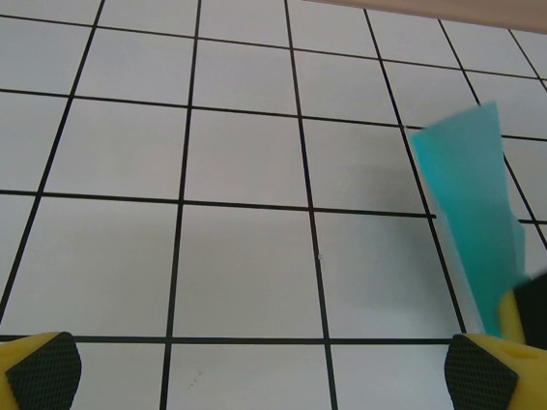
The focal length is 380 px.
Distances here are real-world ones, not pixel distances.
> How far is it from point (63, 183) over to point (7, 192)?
about 1.5 inches
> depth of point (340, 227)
about 11.6 inches
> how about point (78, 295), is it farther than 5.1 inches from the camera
yep
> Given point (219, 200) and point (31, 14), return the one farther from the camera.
point (31, 14)
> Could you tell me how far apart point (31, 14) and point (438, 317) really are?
about 17.8 inches
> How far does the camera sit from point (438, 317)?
about 10.6 inches
